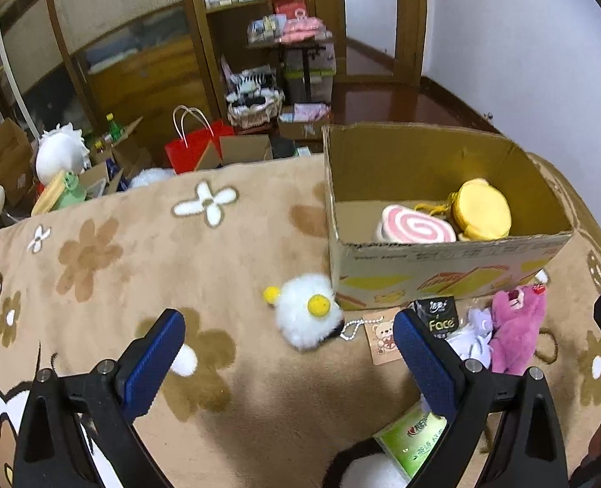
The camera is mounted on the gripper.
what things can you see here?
a cardboard box, several plush toys, a bear tag, a black packet, a green packet, a floral blanket, a red bag and two gripper arms
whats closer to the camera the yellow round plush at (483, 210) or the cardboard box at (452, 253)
the cardboard box
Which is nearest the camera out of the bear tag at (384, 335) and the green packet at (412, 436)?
the green packet
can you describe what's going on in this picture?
two dark gripper arms reach over a tan flowery blanket with small plush toys and packets scattered around an open cardboard box, with a cluttered room behind.
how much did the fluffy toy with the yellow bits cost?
i can't tell its price from a photo.
